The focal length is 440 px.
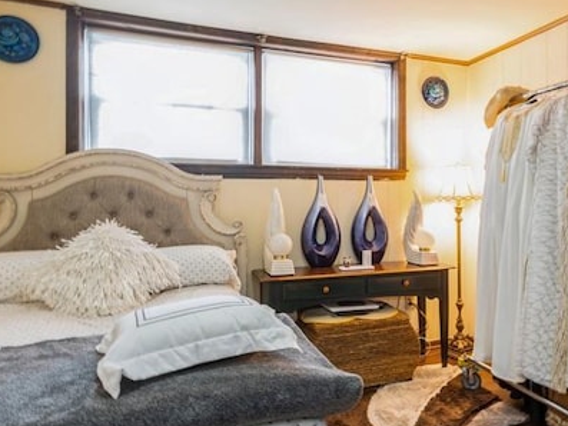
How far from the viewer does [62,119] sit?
264 centimetres

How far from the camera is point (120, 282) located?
2058 mm

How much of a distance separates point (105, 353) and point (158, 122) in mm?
1830

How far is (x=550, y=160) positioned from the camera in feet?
5.75

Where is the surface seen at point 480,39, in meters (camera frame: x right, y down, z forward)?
(1.30, -1.16, 2.70)

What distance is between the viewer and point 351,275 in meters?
2.56

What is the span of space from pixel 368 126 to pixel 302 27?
0.83m

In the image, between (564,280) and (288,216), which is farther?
(288,216)

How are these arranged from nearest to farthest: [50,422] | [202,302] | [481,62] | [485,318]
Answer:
[50,422] → [202,302] → [485,318] → [481,62]

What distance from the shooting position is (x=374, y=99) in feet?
10.2

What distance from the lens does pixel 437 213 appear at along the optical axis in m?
3.12

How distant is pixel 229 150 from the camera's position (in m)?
2.91

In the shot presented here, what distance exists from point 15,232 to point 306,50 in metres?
1.99

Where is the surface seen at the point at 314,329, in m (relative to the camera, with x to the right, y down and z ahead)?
(0.18, 0.66, 2.51)

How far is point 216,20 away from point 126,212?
1.23 m

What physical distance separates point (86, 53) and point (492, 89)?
8.55 ft

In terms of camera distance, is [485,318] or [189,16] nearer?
[485,318]

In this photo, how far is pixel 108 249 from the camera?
2163 mm

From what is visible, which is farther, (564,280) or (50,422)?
(564,280)

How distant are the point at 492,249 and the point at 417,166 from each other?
3.73ft

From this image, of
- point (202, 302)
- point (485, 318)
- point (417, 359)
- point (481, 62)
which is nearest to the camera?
point (202, 302)

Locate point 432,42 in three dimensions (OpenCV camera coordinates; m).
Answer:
(1.01, -1.16, 2.80)

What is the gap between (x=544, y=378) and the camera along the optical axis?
67.3 inches
